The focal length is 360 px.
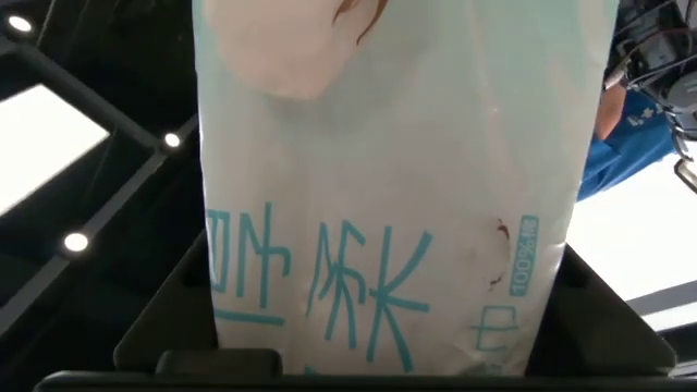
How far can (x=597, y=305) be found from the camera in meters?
0.074
